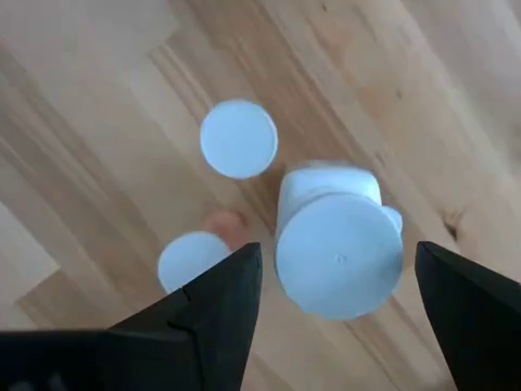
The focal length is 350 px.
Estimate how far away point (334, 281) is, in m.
0.102
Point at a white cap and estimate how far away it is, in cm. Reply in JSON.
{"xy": [237, 128], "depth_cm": 11.6}
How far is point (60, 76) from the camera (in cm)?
16.7
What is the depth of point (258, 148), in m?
0.117
